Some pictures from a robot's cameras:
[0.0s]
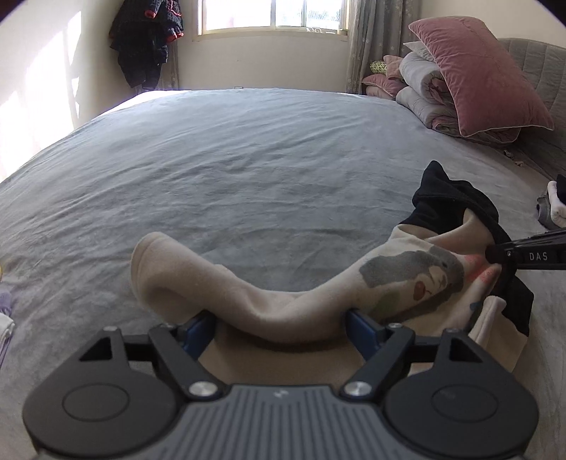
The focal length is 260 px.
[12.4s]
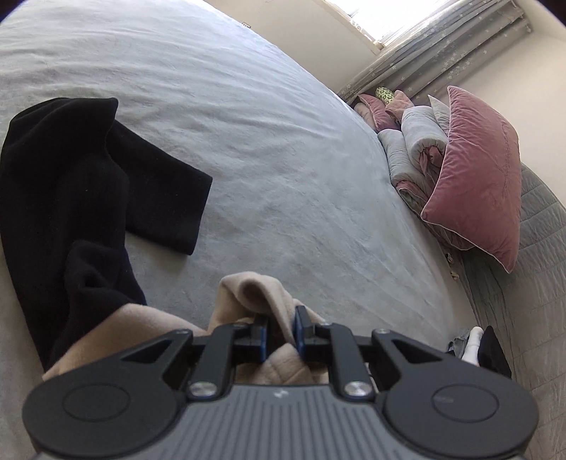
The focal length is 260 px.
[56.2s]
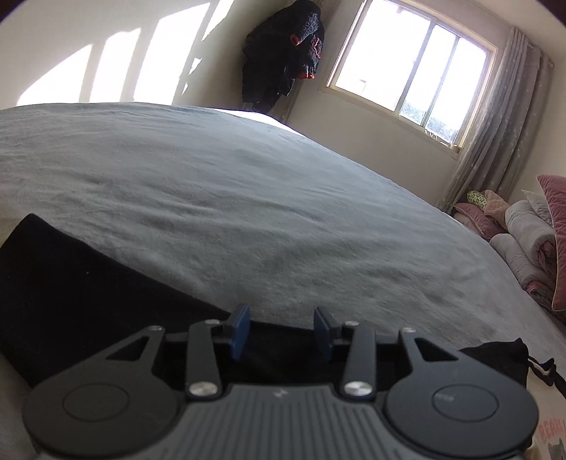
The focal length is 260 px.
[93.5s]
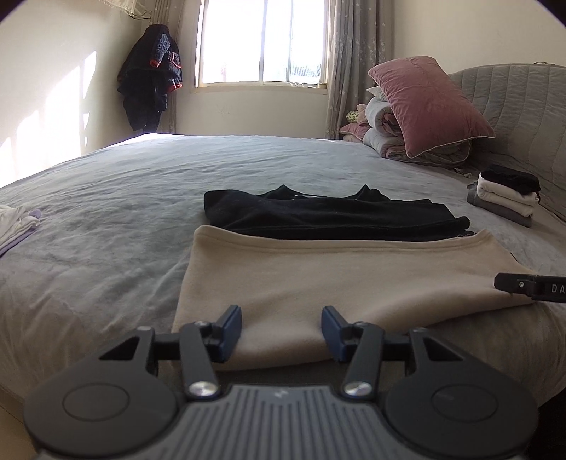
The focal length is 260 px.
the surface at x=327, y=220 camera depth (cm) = 31.1
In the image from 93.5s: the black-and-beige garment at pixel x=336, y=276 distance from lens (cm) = 20.8
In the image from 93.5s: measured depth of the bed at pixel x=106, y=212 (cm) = 34.2
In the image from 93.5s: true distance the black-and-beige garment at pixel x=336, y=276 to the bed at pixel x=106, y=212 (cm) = 34.9
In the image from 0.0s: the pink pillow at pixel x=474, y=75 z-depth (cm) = 60.6
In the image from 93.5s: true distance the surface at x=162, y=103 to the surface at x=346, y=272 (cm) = 260.1
